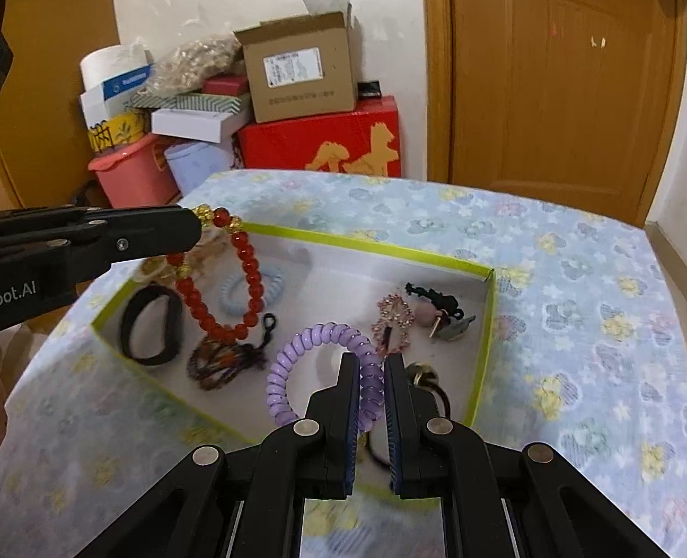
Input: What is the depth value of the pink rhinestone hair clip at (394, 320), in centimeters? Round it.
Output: 21 cm
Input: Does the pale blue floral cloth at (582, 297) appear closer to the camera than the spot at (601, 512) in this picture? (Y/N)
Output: N
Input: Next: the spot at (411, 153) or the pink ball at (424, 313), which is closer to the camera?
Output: the pink ball at (424, 313)
